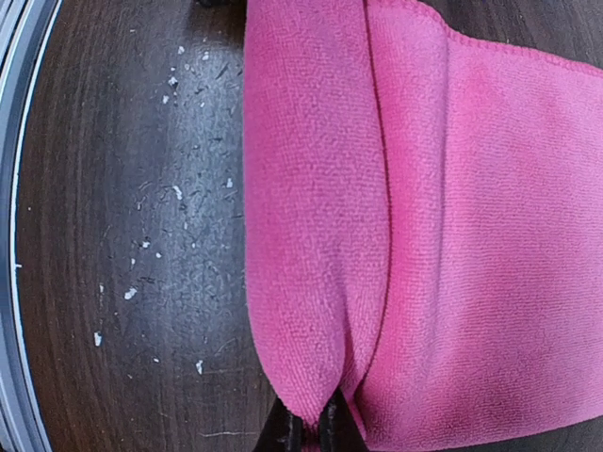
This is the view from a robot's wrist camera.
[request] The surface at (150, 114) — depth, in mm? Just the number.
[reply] 116
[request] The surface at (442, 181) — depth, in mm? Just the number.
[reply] 89
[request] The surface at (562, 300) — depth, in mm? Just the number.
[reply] 87
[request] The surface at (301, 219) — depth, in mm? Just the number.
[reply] 72
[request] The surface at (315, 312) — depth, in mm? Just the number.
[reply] 71
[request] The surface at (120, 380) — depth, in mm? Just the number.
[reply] 117
